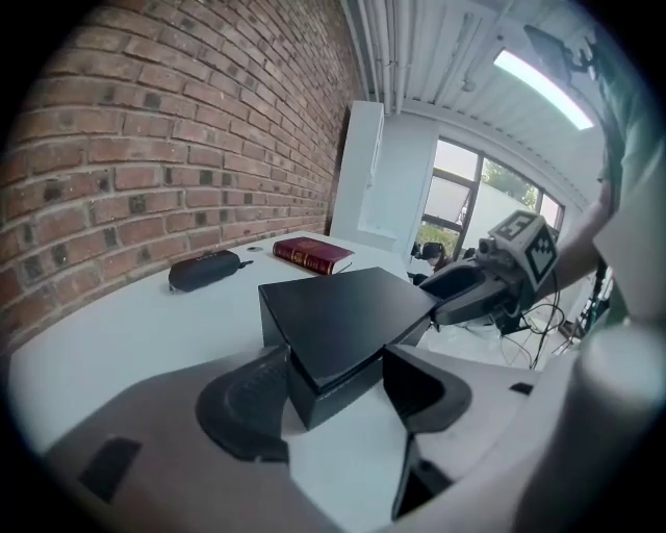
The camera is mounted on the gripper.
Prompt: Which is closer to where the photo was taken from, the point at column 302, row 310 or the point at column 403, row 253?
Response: the point at column 302, row 310

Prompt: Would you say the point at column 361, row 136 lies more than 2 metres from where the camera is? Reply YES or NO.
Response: NO

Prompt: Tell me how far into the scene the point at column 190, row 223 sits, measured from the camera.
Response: roughly 0.334 metres

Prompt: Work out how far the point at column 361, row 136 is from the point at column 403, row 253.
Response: roughly 1.910 metres

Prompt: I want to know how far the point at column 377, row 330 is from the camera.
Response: roughly 0.107 metres

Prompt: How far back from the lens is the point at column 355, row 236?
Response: roughly 1.387 metres

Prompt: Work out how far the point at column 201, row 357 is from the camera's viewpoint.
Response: roughly 0.145 metres

